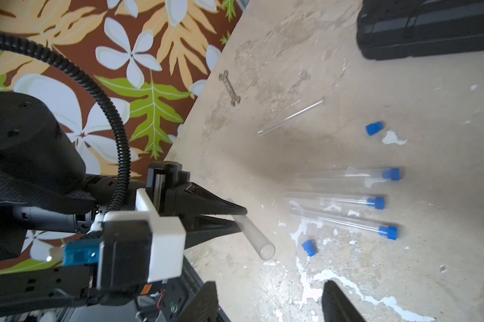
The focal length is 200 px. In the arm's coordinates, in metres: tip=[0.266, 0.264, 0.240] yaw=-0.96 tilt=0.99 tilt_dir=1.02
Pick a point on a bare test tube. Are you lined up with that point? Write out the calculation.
Bare test tube: pixel (289, 118)
Spot straight below the gripper: (355, 280)
Gap right in the image: about -0.081 m
Gap up in the image: about 0.283 m
Image right, in the arm's axes = (cos(yaw), sin(yaw)) = (cos(-0.96), sin(-0.96)) = (0.574, -0.819)
Image up, in the arm's axes = (-sin(yaw), cos(yaw)) = (0.819, 0.574)
Move = gap right * image right + gap up * image up = -0.081 * (0.574, -0.819) + 0.283 * (0.819, 0.574) = (0.185, 0.229) m
Target = tip + move = (0.266, 0.264) + (0.185, 0.229) = (0.451, 0.493) m
Length of the move = sqrt(0.185^2 + 0.229^2) = 0.294 m
Lined up (within 0.02 m)? 0.294 >= 0.02, so no
